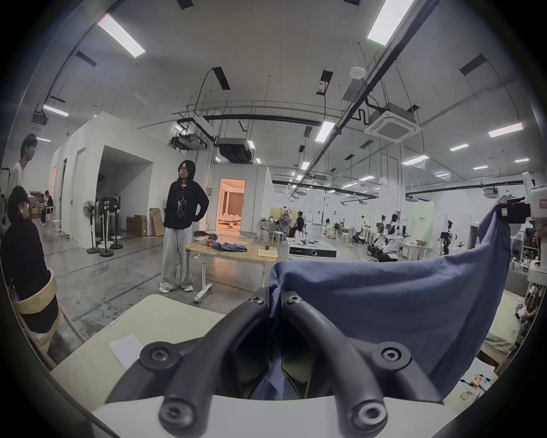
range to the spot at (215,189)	6.66 metres
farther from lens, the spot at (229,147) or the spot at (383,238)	The spot at (229,147)
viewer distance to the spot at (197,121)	3.52 metres
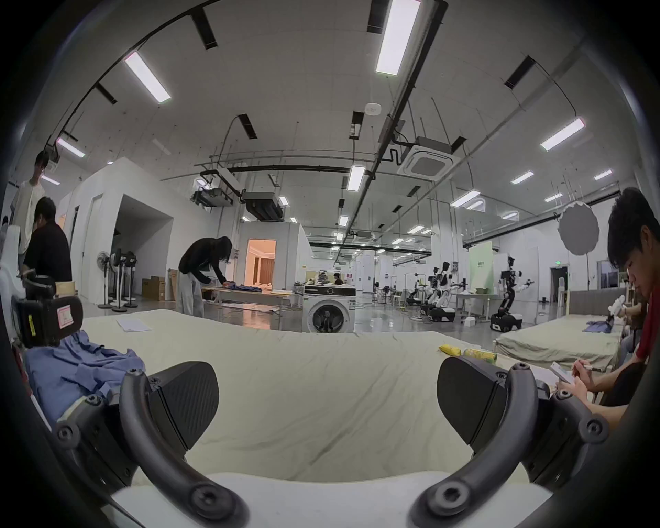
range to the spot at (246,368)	0.56 metres
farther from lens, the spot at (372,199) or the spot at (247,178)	The spot at (372,199)
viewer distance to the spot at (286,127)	4.81 metres
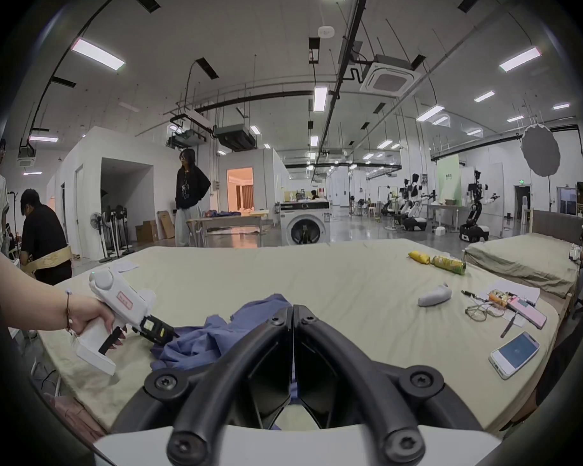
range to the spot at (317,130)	8.31 metres
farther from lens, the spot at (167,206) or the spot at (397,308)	The spot at (167,206)
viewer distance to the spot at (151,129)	5.73 metres
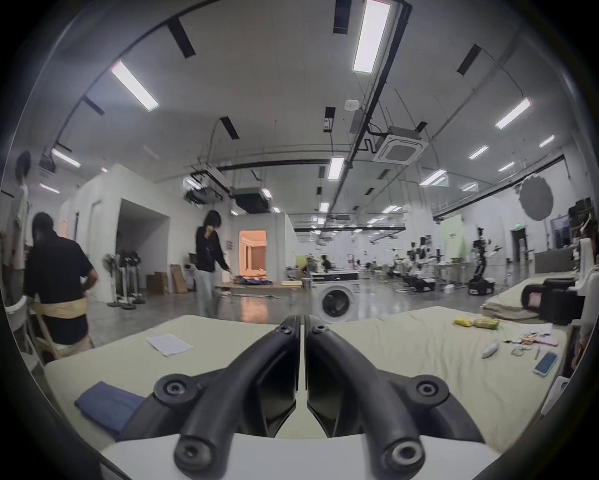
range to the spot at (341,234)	8.39 metres
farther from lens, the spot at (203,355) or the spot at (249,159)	The spot at (249,159)
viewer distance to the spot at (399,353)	0.57 metres
